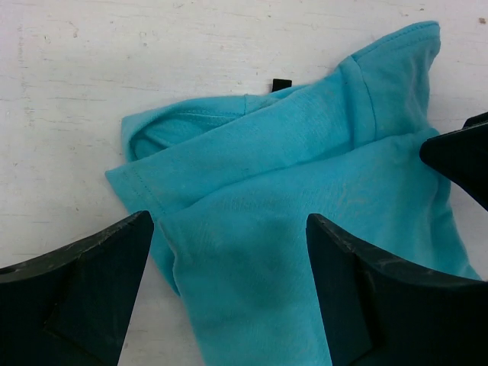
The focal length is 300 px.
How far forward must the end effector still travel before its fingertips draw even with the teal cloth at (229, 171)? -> Approximately 0.039 meters.
